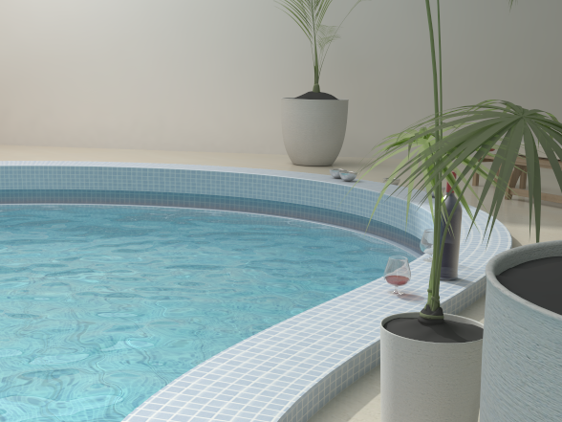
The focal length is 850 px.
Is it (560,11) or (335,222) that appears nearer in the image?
(335,222)

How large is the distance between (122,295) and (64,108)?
5733 millimetres

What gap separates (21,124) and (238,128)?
2526 mm

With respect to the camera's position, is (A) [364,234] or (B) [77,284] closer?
(B) [77,284]

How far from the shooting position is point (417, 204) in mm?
5478

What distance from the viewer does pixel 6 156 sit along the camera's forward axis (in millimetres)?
8493

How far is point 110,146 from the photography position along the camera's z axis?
9615mm

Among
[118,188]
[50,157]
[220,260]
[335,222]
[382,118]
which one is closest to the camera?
[220,260]

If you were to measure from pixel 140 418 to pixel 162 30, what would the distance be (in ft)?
25.7

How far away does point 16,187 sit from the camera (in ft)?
23.2

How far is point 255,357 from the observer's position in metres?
2.43

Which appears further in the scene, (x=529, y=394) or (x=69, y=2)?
(x=69, y=2)

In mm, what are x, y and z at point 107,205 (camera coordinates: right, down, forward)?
(-1486, -49, 7211)

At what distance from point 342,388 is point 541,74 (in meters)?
7.32

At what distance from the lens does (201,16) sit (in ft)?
30.4

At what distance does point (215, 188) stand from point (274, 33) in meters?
2.81

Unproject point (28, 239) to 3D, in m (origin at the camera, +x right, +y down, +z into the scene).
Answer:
(-1.71, 0.19, 5.68)

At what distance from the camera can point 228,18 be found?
30.4ft

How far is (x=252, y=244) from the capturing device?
18.8 ft

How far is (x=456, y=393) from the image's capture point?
6.08 feet

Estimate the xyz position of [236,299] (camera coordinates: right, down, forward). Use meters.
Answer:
(-0.23, 0.45, 4.34)

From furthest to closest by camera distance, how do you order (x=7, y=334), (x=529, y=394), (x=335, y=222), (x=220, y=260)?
1. (x=335, y=222)
2. (x=220, y=260)
3. (x=7, y=334)
4. (x=529, y=394)

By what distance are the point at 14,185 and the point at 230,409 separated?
18.1 ft
